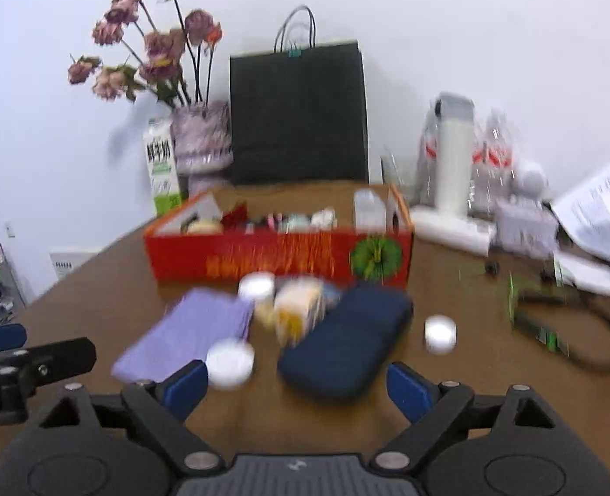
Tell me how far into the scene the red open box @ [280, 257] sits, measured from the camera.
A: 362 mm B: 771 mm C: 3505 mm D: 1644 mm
A
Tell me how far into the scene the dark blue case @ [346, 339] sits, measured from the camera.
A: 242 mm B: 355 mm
A
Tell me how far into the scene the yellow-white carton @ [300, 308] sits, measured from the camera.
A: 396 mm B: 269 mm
B
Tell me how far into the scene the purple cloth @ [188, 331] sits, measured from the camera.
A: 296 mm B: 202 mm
A
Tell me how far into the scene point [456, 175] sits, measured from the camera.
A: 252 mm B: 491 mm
B
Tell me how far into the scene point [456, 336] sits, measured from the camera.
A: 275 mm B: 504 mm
A
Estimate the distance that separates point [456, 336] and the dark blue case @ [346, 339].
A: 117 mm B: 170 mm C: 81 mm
A
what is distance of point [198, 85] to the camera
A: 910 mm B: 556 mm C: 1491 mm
B
